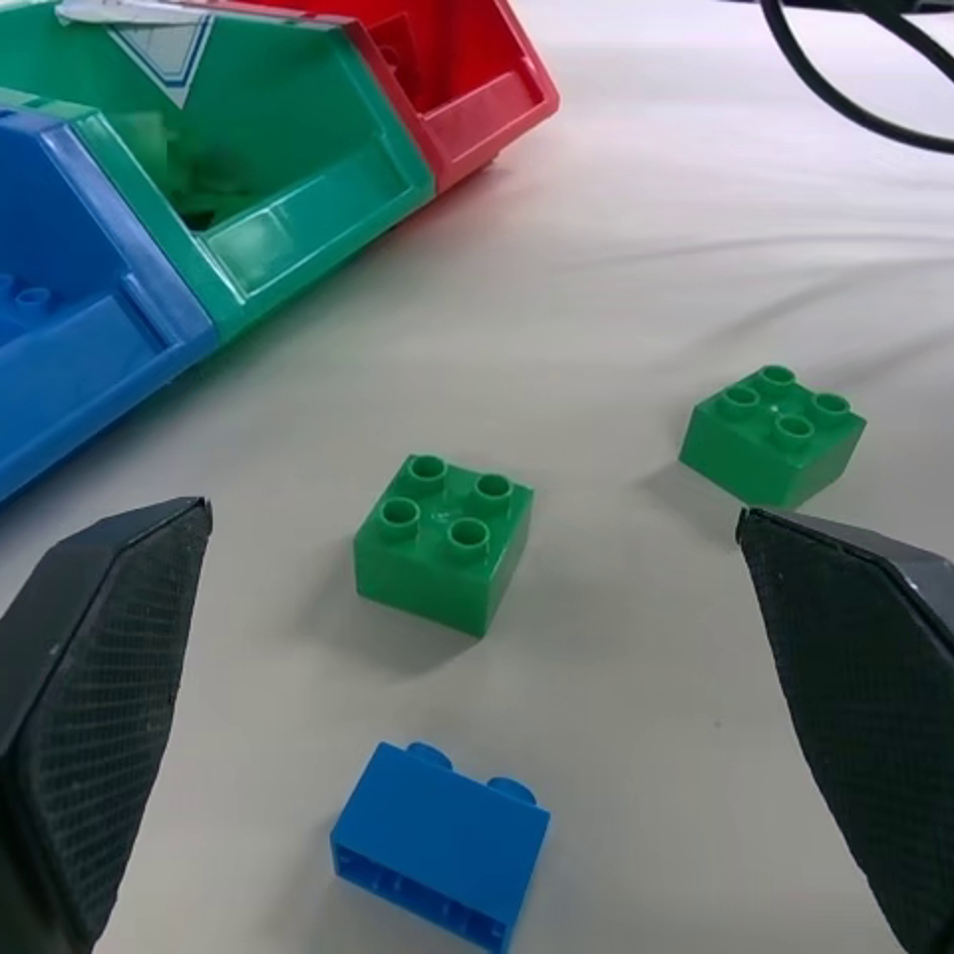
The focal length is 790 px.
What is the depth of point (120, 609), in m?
0.073
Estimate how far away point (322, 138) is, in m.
0.294
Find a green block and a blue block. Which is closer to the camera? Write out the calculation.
Green block: pixel (442, 541), depth ≈ 17.0 cm
Blue block: pixel (446, 845), depth ≈ 12.3 cm
Comparison: 12.3 < 17.0
Answer: blue block
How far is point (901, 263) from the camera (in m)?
0.301
